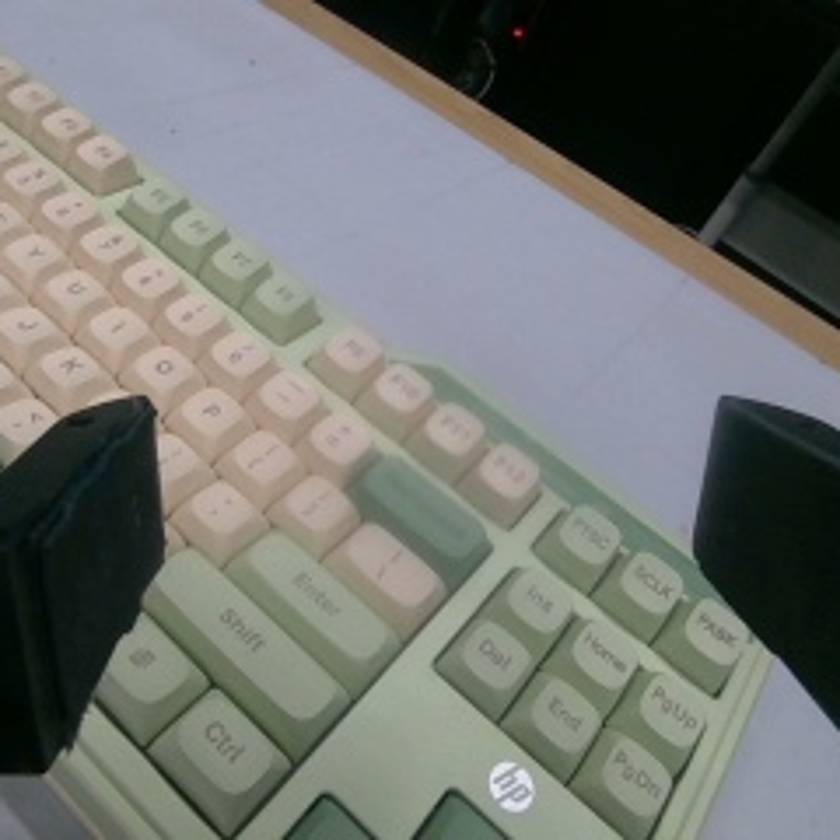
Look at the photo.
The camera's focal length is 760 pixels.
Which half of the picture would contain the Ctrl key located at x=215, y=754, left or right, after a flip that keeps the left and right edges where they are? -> Left
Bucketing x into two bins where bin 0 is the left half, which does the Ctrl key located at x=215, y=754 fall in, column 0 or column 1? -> Column 0
